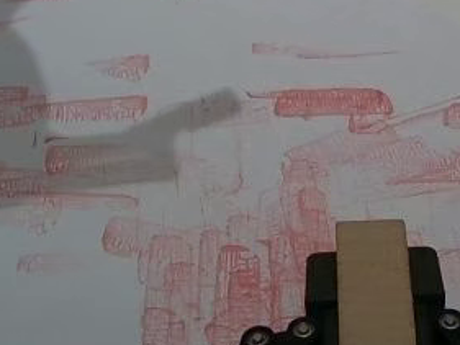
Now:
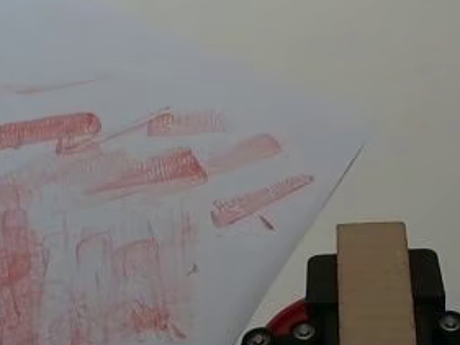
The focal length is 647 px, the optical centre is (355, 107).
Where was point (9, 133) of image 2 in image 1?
[296, 101]
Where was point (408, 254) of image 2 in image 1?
on the gripper
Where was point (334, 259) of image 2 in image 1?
on the gripper
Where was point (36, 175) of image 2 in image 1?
[331, 154]
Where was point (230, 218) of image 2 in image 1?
out of view
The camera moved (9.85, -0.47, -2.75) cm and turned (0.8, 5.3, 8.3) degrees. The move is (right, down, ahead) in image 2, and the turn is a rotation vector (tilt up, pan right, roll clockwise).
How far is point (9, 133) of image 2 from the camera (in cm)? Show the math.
Match in image 1: (296, 101)
Lens distortion: small
Without the rotation = (296, 101) rotated by (-0.8, -5.3, -8.3) degrees = (236, 123)
Parallax in x = 236 − 9 = 227 px
Pixels from centre = 236 − 355 = -119 px
Depth = (focal length × move right − pixels from centre × move ahead) ÷ parallax = (647 × 9.85 − (-119) × (-2.75)) ÷ 227 = (6372.95 − 327.25) ÷ 227 = 6045.7 ÷ 227 = 26.6 cm
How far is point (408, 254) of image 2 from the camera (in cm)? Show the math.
Match in image 1: it moves with the camera, so can't triangulate
Depth ≈ 16.2 cm
